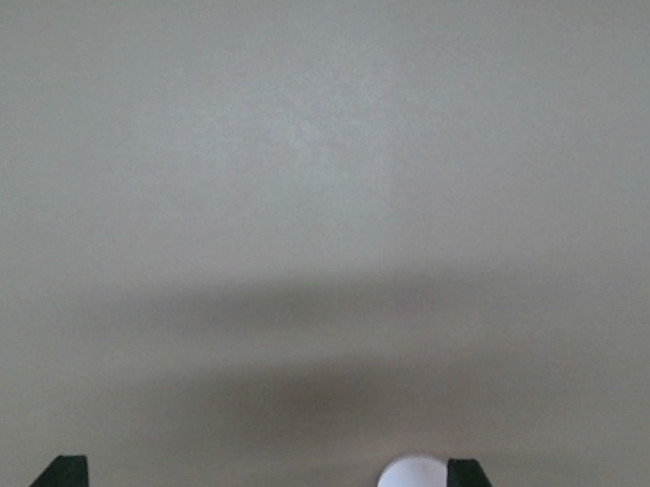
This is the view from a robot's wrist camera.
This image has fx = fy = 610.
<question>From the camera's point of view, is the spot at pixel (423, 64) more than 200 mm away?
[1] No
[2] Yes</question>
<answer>2</answer>
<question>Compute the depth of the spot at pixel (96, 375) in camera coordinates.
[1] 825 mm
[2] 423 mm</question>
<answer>2</answer>
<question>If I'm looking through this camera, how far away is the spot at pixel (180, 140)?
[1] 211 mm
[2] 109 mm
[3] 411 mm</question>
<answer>3</answer>
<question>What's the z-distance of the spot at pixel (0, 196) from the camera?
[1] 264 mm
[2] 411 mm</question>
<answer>2</answer>
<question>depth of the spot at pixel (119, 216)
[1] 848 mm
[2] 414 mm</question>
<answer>2</answer>
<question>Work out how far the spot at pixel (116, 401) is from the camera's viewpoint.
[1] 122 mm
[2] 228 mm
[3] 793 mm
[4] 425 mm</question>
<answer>4</answer>
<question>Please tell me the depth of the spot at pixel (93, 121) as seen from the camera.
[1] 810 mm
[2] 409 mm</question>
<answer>2</answer>
